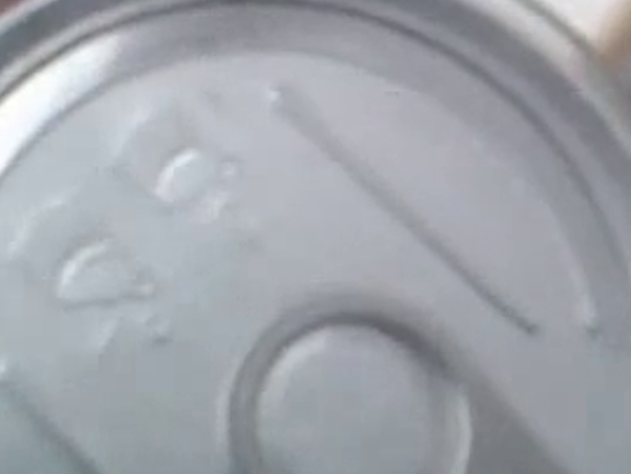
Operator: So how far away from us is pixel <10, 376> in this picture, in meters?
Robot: 0.080 meters
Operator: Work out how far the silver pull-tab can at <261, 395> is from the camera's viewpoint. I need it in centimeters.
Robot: 8.0 centimeters
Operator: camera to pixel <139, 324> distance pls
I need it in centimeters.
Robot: 8.1 centimeters
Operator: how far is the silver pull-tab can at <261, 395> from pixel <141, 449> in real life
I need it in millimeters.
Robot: 9 millimeters
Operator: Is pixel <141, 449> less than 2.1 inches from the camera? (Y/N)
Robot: N
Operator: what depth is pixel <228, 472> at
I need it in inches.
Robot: 3.1 inches
